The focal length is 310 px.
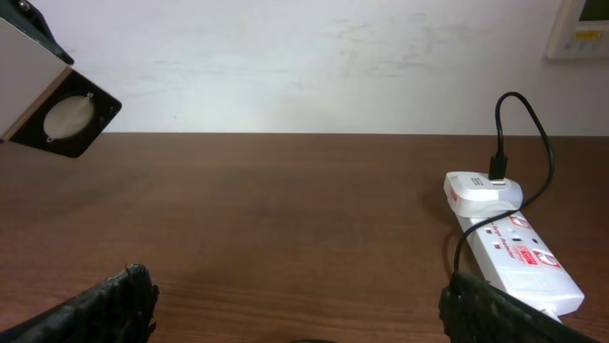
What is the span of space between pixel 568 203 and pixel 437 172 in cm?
16.3

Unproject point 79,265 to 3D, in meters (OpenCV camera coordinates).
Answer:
(-0.244, 0.104, 0.336)

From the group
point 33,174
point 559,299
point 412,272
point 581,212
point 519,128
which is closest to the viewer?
point 559,299

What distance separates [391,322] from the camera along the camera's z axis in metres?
0.263

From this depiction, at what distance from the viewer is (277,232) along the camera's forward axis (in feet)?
1.214

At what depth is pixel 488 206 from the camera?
32.7 cm

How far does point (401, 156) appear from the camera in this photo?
1.731 feet

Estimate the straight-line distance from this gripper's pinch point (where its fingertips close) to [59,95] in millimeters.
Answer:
251

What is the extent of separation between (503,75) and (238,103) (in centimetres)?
48.8

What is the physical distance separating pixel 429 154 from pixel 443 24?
0.217 meters

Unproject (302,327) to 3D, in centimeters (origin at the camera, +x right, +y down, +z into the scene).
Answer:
(0.0, 13.3, 26.2)

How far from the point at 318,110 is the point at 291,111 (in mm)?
53

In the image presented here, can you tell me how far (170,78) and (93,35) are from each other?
0.523ft

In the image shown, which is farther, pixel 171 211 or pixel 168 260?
pixel 171 211

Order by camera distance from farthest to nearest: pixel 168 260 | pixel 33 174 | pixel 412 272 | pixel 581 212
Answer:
pixel 33 174 > pixel 581 212 > pixel 168 260 > pixel 412 272

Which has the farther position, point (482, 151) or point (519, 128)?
point (519, 128)

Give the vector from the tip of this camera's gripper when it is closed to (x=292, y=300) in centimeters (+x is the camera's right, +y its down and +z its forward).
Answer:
(-0.8, 8.6, 19.2)

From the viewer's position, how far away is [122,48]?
0.589m

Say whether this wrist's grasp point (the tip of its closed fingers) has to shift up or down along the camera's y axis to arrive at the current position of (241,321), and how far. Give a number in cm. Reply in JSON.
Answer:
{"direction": "down", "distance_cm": 9.7}

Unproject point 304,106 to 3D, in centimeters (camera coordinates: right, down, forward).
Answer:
(0.4, -12.6, 60.4)

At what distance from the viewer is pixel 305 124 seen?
2.045 ft

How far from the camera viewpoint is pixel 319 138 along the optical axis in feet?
1.988

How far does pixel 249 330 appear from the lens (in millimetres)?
263

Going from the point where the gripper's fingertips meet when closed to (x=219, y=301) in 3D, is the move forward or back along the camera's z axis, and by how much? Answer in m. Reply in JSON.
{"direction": "forward", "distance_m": 0.194}

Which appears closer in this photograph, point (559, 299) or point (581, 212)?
point (559, 299)

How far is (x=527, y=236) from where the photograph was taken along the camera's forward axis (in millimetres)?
308

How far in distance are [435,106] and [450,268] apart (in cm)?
35.7
